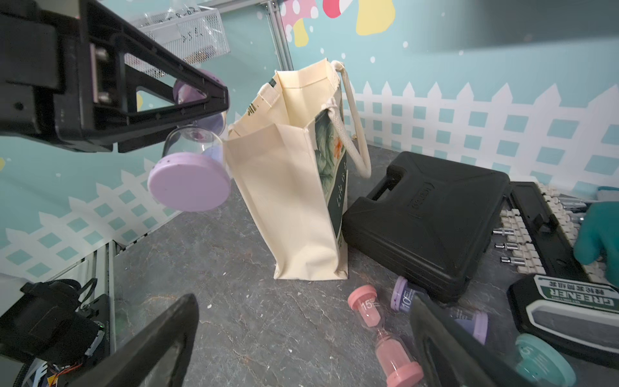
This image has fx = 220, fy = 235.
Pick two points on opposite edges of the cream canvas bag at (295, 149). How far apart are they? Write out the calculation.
True span ≈ 38.2 cm
Opposite edges: (276, 72), (328, 279)
Apparent span = √((328 − 276)² + (279 − 72)²) = 213 px
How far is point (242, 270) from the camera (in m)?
0.431
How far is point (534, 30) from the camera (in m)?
0.343
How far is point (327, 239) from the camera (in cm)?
31.9
